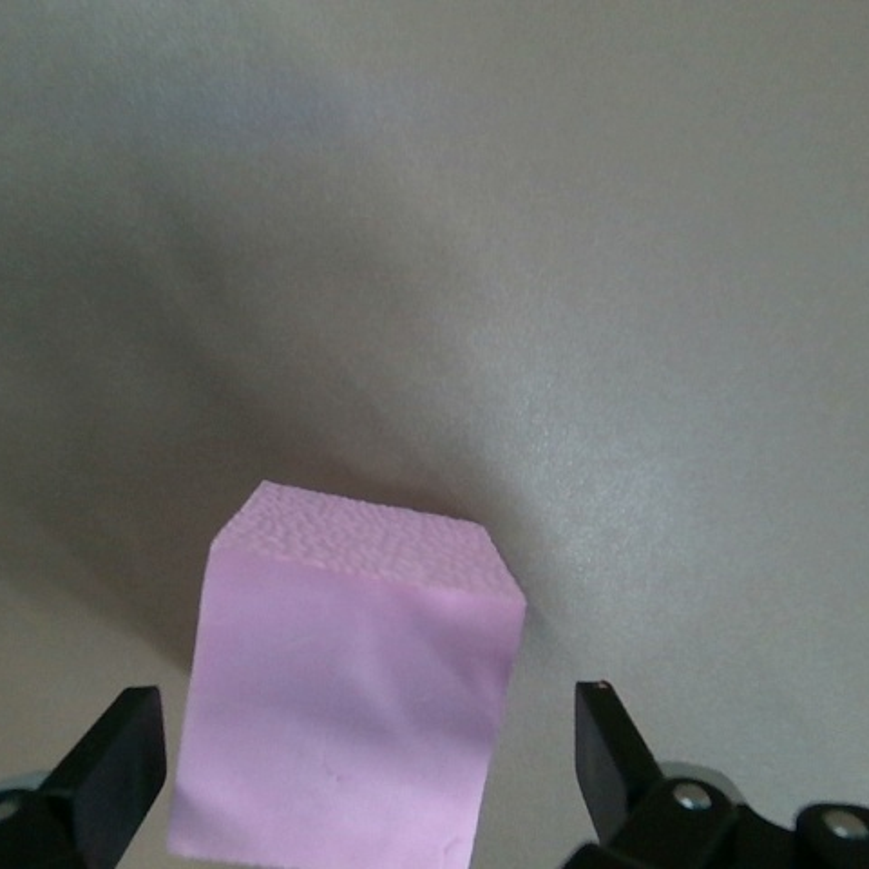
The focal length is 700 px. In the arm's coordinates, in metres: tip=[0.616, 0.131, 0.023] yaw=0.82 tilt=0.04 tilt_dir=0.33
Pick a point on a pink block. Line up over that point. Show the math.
Pink block: at (350, 708)
Spot straight below the gripper: (370, 692)
Offset right in the image: about -0.002 m
Offset up in the image: about 0.013 m, ignoring height (the point only appears below the landing spot because of the viewpoint)
Image right, in the arm's axes = (cos(yaw), sin(yaw)) = (cos(0.82), sin(0.82)) = (0.682, 0.731)
Image up, in the arm's axes = (-sin(yaw), cos(yaw)) = (-0.731, 0.682)
Move = offset right * image right + offset up * image up = -0.002 * (0.682, 0.731) + 0.013 * (-0.731, 0.682) = (-0.011, 0.007) m
New position = tip + move = (0.616, 0.131) + (-0.011, 0.007) = (0.605, 0.138) m
Distance to move = sqrt((-0.011)^2 + 0.007^2) = 0.013 m
Lined up already (within 0.02 m)? 0.013 < 0.02, so yes
